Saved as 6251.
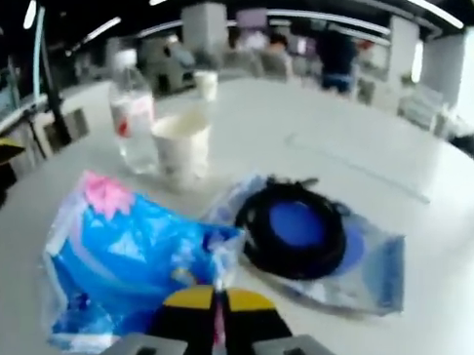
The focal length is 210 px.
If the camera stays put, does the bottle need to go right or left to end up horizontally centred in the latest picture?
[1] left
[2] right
[2] right
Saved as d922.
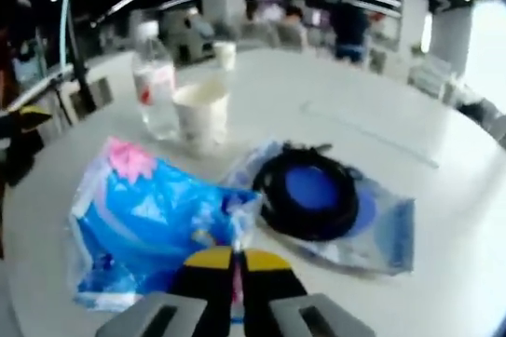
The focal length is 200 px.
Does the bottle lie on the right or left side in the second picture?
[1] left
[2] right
[1] left
